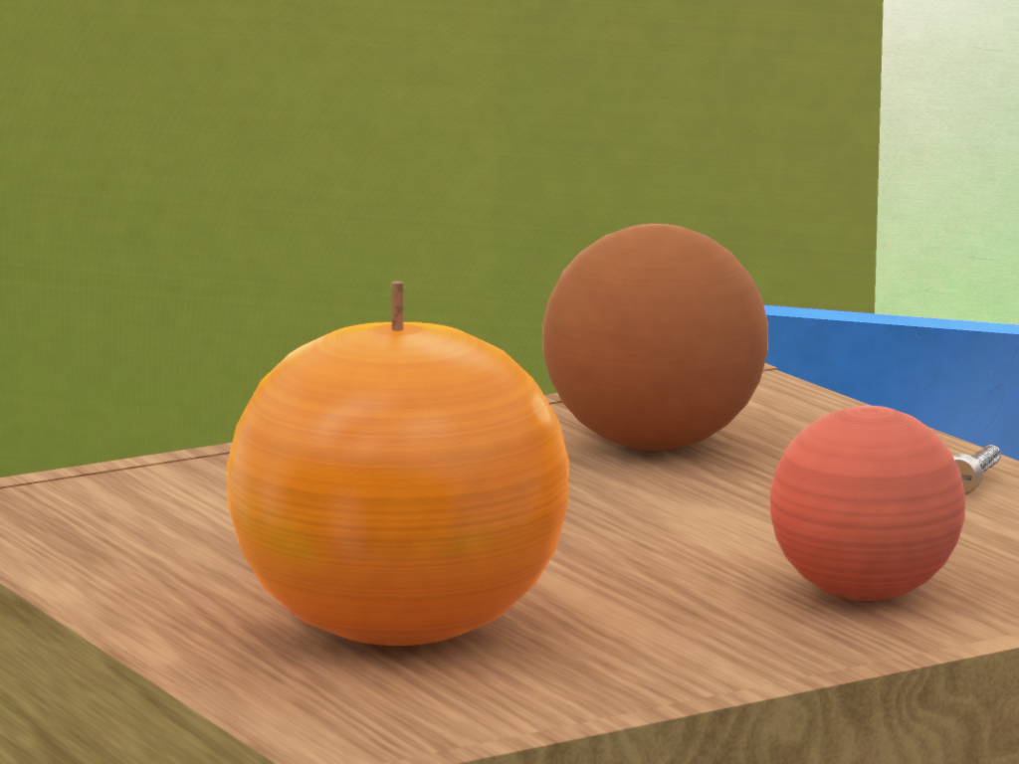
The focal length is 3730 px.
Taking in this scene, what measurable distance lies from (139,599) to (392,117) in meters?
3.993

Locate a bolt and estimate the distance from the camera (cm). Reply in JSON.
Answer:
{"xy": [976, 466], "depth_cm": 90.0}

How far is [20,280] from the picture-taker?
5023mm

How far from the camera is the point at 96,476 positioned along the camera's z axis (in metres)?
0.917

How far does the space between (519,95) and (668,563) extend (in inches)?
153.78

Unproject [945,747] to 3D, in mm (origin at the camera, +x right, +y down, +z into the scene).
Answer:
(92, 77, 786)

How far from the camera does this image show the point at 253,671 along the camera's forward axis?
2.543ft

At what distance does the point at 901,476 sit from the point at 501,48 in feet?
12.966

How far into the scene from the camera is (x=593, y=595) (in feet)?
2.709

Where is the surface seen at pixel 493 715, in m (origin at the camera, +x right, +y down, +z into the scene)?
(-0.003, 0.067, 0.750)

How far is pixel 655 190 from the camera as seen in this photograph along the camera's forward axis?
470.6cm

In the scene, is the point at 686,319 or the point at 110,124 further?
the point at 110,124

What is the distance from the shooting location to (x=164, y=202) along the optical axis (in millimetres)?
4927

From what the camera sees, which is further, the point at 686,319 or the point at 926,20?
the point at 926,20

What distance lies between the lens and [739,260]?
4693mm

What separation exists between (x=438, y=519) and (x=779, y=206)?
3925 mm

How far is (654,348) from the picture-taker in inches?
35.76

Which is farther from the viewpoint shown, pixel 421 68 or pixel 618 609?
pixel 421 68
